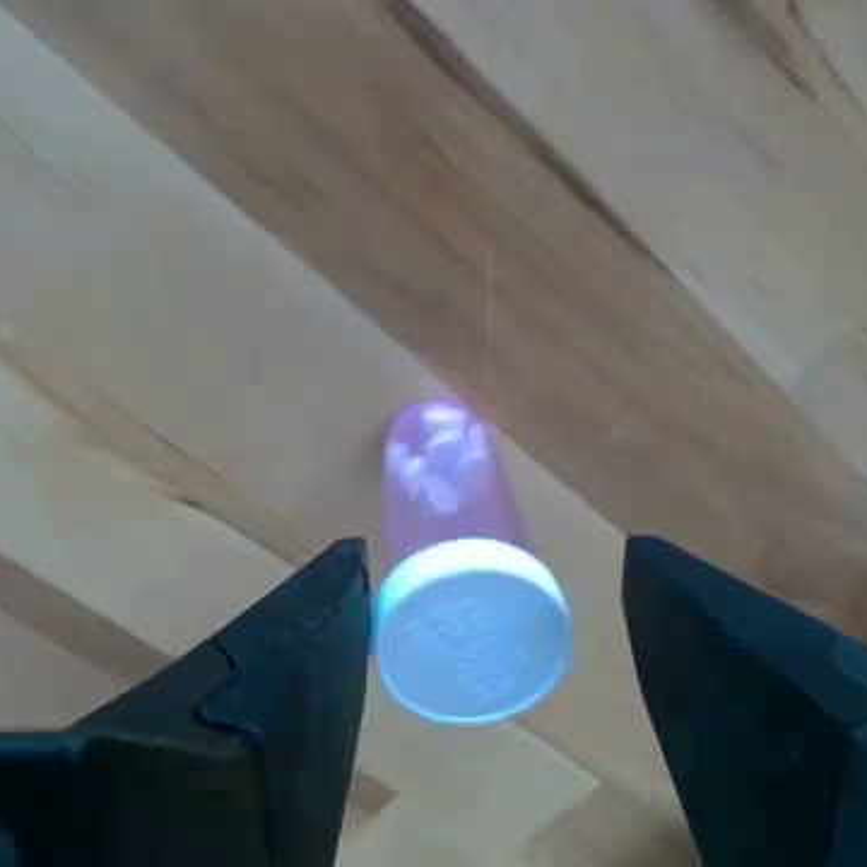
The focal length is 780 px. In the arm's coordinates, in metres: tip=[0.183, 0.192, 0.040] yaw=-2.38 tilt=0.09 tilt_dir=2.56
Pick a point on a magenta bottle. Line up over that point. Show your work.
Magenta bottle: pixel (461, 574)
Spot straight below the gripper: (510, 566)
Offset right in the picture ~ -0.007 m
Offset up in the picture ~ 0.006 m
Picture right, in the arm's axes = (cos(yaw), sin(yaw)) = (cos(-2.38), sin(-2.38)) = (-0.724, -0.690)
Picture up, in the arm's axes = (-sin(yaw), cos(yaw)) = (0.690, -0.724)
Move = offset right * picture right + offset up * picture up = -0.007 * (-0.724, -0.690) + 0.006 * (0.690, -0.724) = (0.009, 0.000) m
Target = tip + move = (0.183, 0.192) + (0.009, 0.000) = (0.192, 0.192) m
Length of the move = sqrt(0.009**2 + 0.000**2) = 0.009 m
Lined up already (within 0.02 m)? 0.009 < 0.02, so yes
